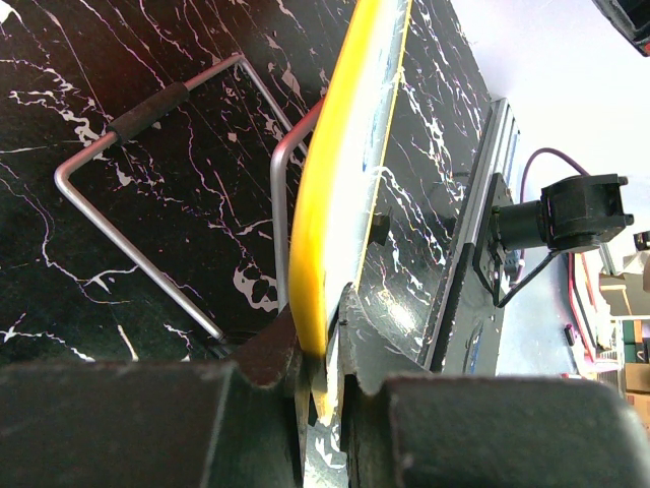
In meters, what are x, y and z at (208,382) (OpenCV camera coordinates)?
(-0.011, 0.013, 0.038)

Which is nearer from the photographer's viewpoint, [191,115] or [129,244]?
[129,244]

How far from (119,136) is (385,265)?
23.2 cm

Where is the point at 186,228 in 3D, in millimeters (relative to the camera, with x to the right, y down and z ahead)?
(-76, -11, 216)

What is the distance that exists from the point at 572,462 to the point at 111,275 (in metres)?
0.194

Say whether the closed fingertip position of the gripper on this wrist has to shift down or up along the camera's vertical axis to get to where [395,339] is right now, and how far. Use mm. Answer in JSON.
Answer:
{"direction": "down", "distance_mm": 61}

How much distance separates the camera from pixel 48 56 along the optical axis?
0.178 metres

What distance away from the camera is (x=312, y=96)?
1.025 ft

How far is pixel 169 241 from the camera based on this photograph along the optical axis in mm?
207

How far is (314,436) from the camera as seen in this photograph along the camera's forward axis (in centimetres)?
26.0

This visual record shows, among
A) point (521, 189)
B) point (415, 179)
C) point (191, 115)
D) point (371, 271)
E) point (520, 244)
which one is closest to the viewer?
point (191, 115)

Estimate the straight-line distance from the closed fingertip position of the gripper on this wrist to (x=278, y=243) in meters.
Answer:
0.115

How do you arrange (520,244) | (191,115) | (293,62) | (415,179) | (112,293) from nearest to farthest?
(112,293)
(191,115)
(293,62)
(415,179)
(520,244)

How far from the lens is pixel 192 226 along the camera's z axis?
219mm

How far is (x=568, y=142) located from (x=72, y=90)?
84.0 cm

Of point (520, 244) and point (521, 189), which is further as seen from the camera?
point (521, 189)

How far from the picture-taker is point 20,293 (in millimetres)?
157

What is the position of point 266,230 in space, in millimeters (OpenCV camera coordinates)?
(-39, -11, 258)

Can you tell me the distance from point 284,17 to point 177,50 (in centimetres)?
11.1

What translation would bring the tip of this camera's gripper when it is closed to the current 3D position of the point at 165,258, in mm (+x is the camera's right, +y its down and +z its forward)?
(-82, -14, 55)

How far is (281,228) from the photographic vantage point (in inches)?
10.30

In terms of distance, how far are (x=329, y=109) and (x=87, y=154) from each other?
6.35 inches

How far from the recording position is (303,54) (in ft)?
1.024

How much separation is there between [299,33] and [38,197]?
0.231m

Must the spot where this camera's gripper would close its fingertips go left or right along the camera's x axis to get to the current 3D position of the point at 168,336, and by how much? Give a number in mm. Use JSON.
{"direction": "left", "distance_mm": 78}

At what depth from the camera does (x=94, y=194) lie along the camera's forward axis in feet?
0.602
